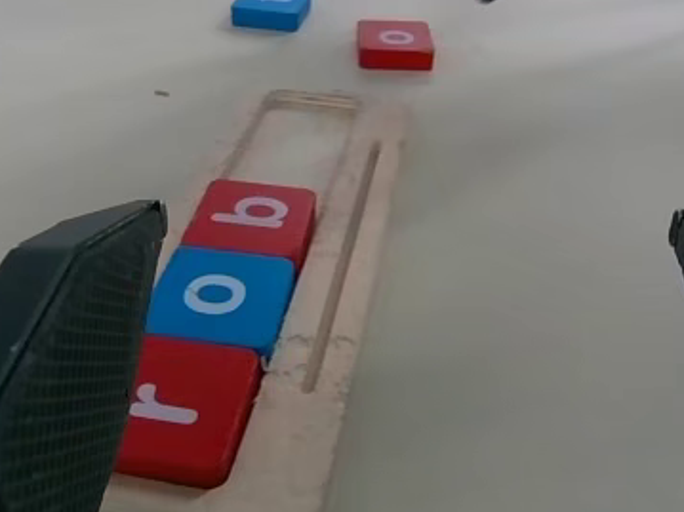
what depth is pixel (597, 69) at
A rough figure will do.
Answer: 13 in, roughly.
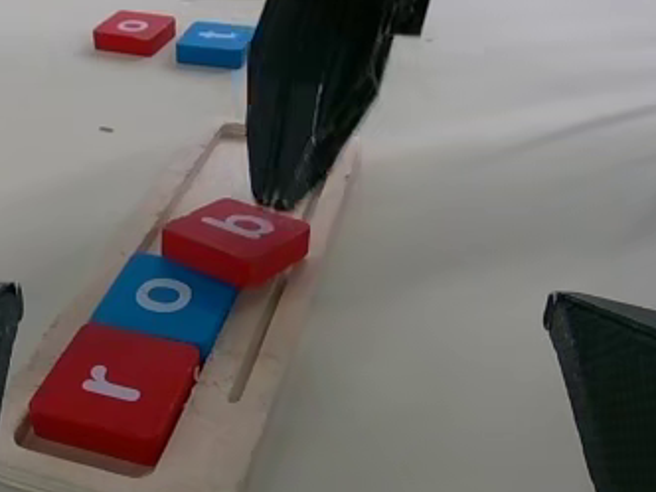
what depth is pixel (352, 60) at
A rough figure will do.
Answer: 8 in, roughly.
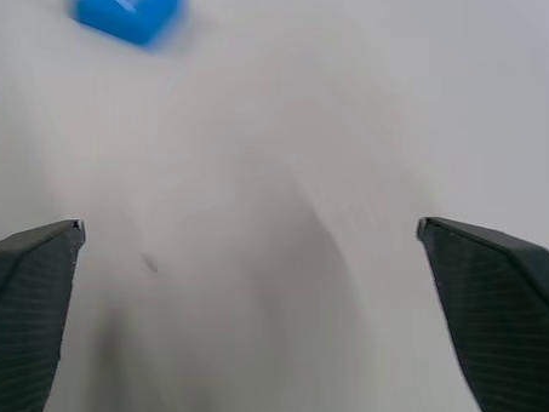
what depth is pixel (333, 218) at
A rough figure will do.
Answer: 6 in, roughly.
